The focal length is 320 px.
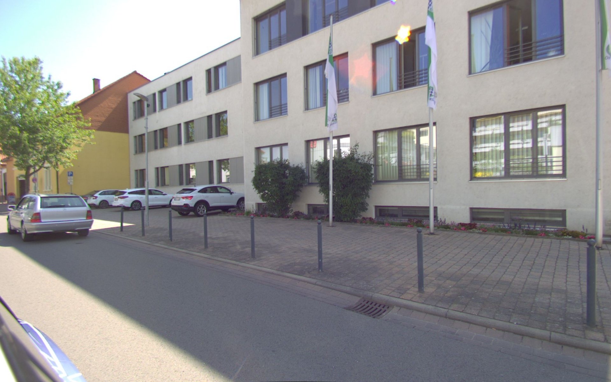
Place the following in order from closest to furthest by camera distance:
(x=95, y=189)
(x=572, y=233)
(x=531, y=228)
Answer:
(x=572, y=233) → (x=531, y=228) → (x=95, y=189)

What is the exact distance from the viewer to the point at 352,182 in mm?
11391

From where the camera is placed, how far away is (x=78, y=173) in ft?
95.0

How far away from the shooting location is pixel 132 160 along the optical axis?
31.7 metres

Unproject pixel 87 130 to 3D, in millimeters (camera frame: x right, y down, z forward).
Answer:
(-19851, -5314, 29486)

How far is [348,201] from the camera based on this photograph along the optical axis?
11218 millimetres

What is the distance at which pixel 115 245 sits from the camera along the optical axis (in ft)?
29.3

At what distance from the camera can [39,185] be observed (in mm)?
31864

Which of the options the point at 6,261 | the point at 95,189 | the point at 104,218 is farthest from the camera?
the point at 95,189

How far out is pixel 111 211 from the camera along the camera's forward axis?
22.7 meters

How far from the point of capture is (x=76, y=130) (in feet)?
79.0

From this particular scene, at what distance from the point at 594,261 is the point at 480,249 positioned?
1794 millimetres

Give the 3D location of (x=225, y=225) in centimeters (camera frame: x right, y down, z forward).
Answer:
(-290, 135, 1226)

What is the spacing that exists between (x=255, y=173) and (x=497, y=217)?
8.94 m

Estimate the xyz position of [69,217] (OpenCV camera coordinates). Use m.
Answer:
(-6.82, 0.80, 9.36)

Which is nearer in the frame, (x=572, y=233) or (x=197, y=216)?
(x=572, y=233)

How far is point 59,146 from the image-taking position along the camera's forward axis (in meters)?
24.5

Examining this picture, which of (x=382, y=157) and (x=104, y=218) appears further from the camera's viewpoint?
(x=104, y=218)

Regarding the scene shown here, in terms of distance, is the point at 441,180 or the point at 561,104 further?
the point at 441,180

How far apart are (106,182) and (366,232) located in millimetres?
29642

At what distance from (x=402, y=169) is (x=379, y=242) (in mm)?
4538

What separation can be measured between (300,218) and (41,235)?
837cm

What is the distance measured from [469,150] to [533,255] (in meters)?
4.60
